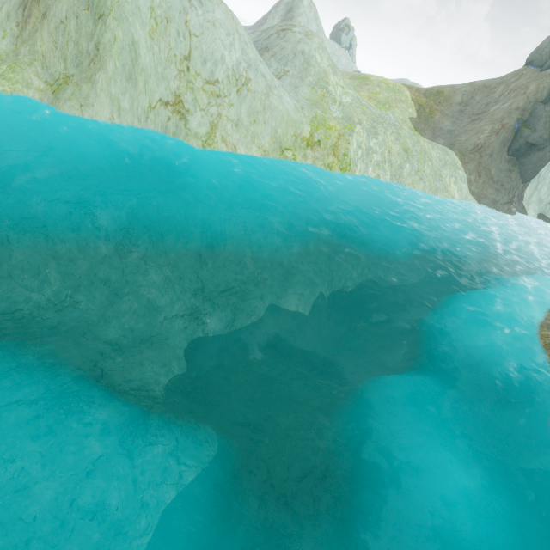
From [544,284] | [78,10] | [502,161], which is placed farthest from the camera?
[502,161]

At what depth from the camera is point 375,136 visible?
26469 mm

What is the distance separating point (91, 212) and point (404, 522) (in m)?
19.2

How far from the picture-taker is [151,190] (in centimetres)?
1723

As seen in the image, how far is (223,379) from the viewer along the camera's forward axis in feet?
50.2

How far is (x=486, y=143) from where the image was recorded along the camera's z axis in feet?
110

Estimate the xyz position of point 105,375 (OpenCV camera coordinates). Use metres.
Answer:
(-7.02, 4.18, 11.38)

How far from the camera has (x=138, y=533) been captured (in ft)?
22.0

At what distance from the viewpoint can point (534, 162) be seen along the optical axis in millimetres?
33000

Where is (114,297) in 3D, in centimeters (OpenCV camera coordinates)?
(-895, 127, 1536)

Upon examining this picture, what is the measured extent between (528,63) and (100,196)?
53.5 meters

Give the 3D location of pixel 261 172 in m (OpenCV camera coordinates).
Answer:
(-1.00, -7.69, 20.59)

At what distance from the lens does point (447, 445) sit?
980 cm

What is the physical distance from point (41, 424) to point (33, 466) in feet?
3.46

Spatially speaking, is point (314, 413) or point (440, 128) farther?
point (440, 128)

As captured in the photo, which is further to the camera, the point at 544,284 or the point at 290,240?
the point at 544,284

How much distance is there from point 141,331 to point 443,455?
49.3 feet

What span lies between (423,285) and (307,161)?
16523mm

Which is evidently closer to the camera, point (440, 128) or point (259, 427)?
point (259, 427)

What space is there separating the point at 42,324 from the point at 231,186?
13.2 metres

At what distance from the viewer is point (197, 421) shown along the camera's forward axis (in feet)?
34.9

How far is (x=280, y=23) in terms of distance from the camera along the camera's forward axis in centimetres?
2705

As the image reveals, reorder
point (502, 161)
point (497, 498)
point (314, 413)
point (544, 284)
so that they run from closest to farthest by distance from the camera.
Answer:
1. point (497, 498)
2. point (314, 413)
3. point (544, 284)
4. point (502, 161)
